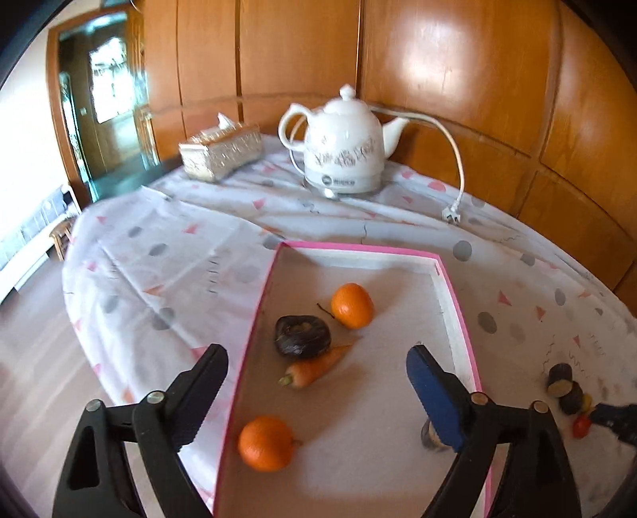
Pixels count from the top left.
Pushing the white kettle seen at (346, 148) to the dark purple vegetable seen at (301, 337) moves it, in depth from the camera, closer
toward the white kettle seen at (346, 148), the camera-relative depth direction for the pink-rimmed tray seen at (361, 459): farther
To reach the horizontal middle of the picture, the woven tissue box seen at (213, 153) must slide right.
